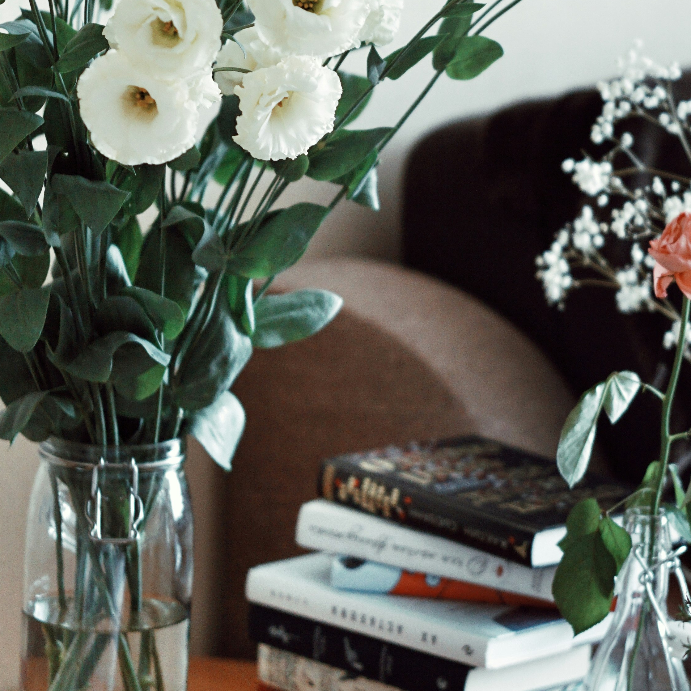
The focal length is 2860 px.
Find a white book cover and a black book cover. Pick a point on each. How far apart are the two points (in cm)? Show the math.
White book cover: at (414, 616), depth ~ 162.6 cm
Black book cover: at (464, 492), depth ~ 166.7 cm
Gap across the image ~ 7.3 cm
Depth gap = 166.7 - 162.6 = 4.1 cm
Distance = sqrt(gap across the image**2 + depth gap**2) = sqrt(7.3**2 + 4.1**2) = 8.4 cm
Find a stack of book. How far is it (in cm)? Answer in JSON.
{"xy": [426, 625], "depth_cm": 161.8}
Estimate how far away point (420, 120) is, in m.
2.090
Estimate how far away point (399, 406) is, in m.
1.889
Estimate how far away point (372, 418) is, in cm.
189.3
